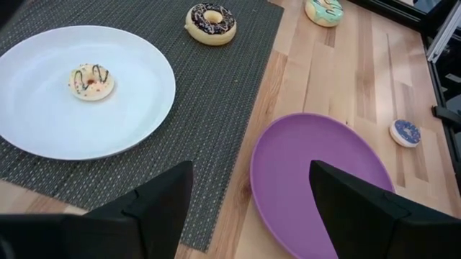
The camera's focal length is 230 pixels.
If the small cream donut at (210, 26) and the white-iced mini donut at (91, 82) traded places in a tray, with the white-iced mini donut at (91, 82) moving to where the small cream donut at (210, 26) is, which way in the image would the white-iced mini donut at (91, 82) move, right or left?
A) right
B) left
A
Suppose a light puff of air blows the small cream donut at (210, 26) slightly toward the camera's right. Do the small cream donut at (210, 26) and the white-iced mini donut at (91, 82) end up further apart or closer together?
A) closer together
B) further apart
B
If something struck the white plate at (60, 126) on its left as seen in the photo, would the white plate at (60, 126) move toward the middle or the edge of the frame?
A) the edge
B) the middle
B
